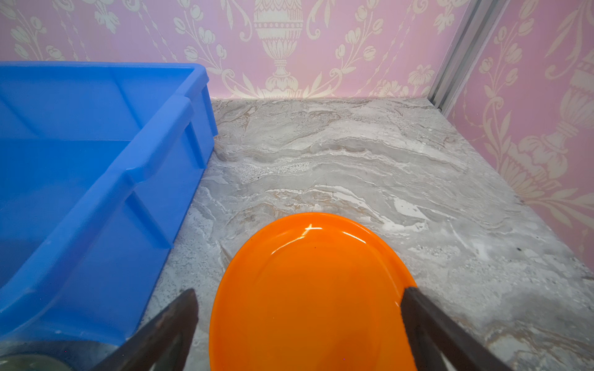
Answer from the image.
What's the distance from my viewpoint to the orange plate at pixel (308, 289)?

17 cm

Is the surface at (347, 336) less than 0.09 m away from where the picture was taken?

nope

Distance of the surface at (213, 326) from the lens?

14 cm

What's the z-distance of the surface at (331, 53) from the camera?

38 cm

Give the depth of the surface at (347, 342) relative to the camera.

15 cm

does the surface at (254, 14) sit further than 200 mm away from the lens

yep

